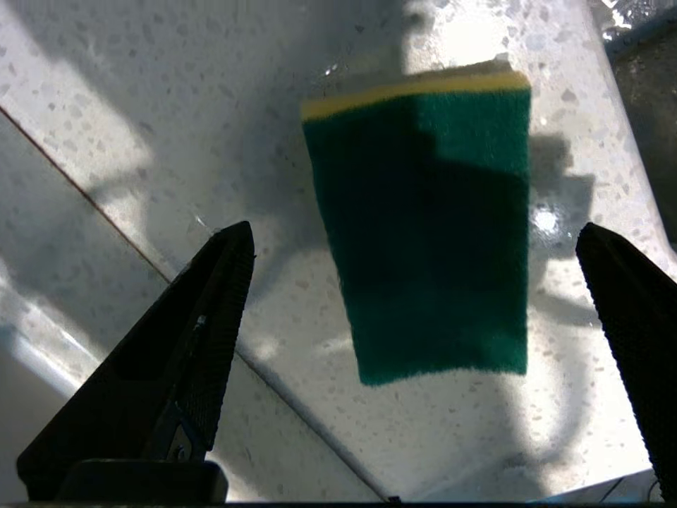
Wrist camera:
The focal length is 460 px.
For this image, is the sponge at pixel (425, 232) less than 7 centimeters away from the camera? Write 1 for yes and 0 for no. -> 0
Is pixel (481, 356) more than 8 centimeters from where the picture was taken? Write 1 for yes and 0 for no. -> 1
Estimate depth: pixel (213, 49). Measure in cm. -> Roughly 12.3 centimeters.
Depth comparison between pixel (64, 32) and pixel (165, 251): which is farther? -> Pixel (165, 251).
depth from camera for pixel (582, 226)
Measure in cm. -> Roughly 13.8 centimeters.
